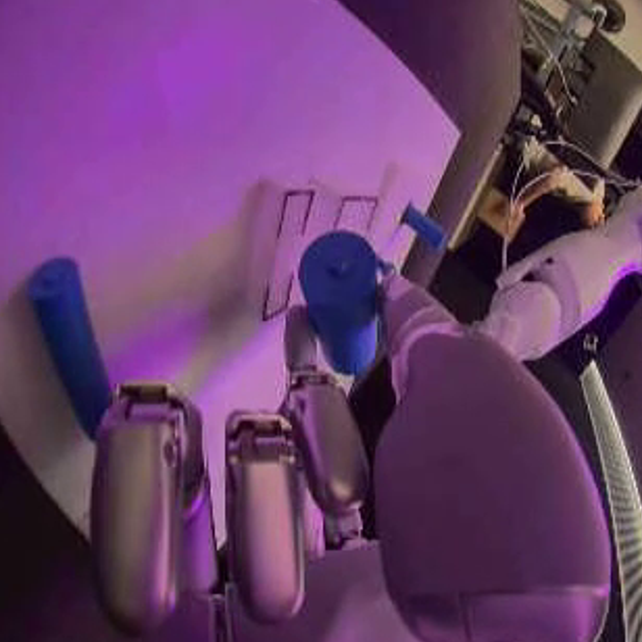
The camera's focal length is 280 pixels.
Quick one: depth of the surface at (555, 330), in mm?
281 mm
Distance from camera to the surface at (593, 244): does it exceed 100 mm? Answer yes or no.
Yes
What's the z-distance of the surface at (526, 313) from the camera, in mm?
291 mm
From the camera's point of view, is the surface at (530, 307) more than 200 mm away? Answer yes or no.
Yes
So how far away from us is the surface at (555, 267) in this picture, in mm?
292 mm
